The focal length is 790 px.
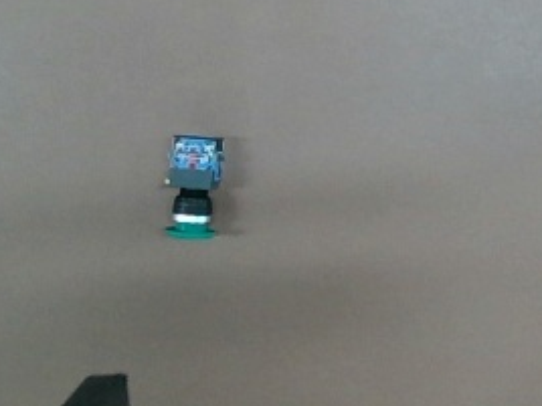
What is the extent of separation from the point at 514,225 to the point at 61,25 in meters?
0.39

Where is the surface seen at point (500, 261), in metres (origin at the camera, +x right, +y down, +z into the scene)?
(0.180, 0.047, 0.607)

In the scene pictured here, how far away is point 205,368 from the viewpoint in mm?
664

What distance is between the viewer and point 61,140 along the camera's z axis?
661 millimetres

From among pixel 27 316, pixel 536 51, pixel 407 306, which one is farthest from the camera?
pixel 27 316

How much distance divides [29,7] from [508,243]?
425 millimetres

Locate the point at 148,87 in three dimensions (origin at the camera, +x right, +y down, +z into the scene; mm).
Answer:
(-95, -92, 641)

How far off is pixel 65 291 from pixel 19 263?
44 mm

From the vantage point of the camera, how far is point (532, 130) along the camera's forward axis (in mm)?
587

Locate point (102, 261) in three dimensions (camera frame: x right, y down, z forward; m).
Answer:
(-0.131, 0.044, 0.668)

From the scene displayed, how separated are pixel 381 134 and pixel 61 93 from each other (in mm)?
257

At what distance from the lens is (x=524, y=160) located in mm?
592

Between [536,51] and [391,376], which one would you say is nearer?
[536,51]

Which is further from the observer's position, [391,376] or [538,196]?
[391,376]

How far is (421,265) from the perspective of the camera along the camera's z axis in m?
0.62

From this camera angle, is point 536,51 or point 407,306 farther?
point 407,306

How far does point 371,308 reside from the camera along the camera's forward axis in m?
0.63

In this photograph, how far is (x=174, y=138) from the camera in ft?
2.11

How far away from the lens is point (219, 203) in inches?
25.31

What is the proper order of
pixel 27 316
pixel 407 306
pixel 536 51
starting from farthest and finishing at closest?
pixel 27 316 → pixel 407 306 → pixel 536 51

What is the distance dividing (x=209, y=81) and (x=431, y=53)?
0.581 ft

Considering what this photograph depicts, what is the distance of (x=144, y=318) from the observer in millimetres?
667

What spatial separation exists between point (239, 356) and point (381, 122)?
8.60 inches
